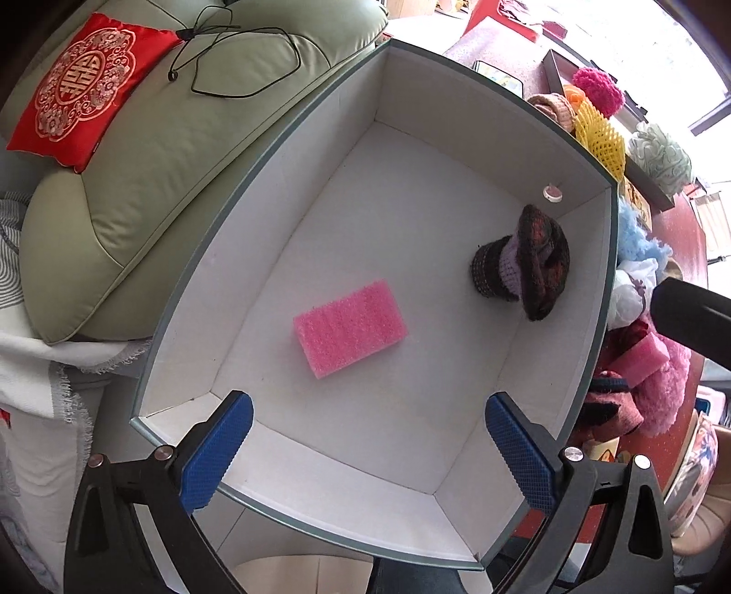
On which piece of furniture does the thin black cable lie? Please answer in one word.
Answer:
Sofa
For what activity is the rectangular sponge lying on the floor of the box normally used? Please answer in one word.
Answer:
Cleaning
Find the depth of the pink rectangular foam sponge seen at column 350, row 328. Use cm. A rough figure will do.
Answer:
18 cm
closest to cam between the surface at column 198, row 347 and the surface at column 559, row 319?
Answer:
The surface at column 198, row 347
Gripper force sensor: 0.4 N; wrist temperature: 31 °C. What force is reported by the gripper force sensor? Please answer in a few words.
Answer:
0.4 N
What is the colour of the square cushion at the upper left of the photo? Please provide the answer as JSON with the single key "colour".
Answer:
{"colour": "red"}
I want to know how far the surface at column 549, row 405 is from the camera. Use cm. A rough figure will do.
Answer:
14 cm
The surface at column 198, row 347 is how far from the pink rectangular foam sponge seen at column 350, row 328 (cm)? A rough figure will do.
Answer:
9 cm
